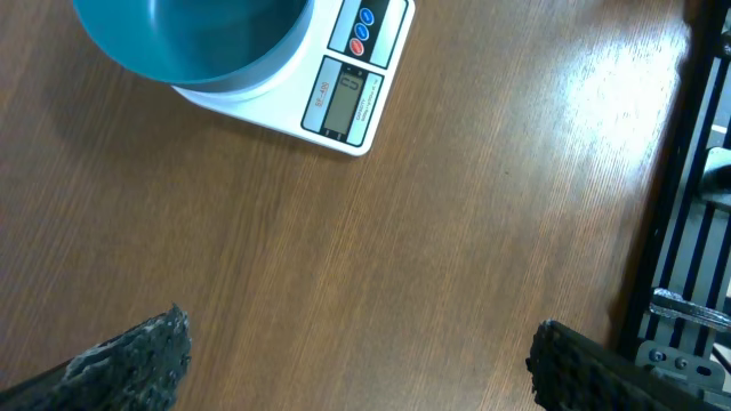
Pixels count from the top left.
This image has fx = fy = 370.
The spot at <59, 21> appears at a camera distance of 13.8 in.
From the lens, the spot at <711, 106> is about 12.5 in away.
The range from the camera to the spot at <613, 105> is 13.2 in.
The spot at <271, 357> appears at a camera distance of 12.8 in.
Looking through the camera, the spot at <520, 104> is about 13.3 in away.
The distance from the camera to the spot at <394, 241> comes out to 13.0 in.
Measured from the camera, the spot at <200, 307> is 12.9 in away.
